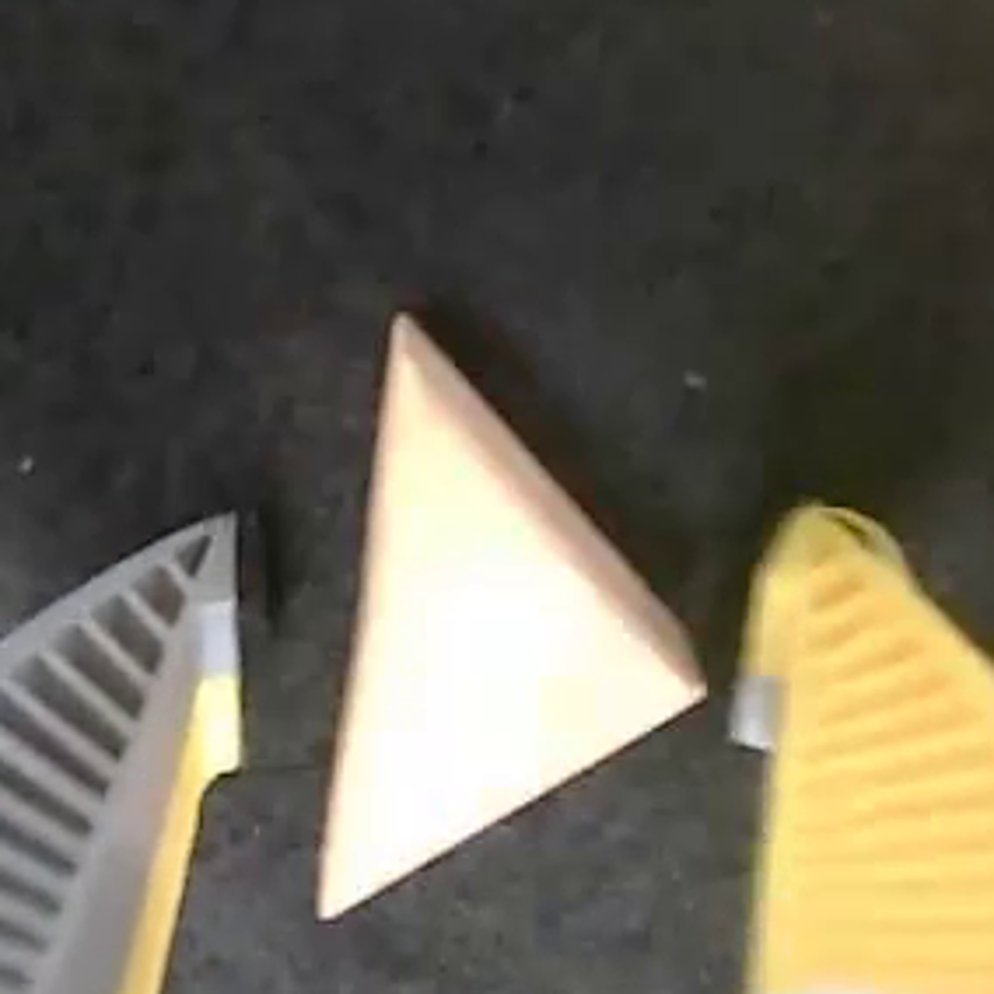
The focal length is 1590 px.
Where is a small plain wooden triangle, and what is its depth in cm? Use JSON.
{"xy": [481, 624], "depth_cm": 10.9}
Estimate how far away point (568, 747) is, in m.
0.11
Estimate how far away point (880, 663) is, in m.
0.10
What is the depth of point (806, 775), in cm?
9.4
